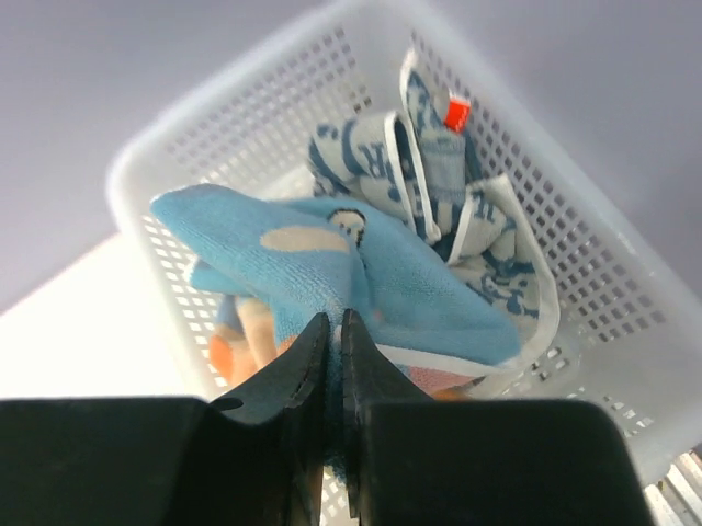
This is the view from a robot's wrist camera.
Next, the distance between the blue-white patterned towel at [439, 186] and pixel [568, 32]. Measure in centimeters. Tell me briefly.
Estimated: 11.8 cm.
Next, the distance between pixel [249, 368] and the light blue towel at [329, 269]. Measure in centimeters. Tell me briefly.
Estimated: 11.2 cm.
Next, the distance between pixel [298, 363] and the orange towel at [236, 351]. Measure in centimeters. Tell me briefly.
Estimated: 17.9 cm.
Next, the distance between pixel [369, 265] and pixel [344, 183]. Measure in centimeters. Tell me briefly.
Estimated: 10.4 cm.
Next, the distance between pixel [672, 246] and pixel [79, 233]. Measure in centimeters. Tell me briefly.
Estimated: 45.8 cm.
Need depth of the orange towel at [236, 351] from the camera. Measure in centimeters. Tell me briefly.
Somewhere near 26.4 cm.
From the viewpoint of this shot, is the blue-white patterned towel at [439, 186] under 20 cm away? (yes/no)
no
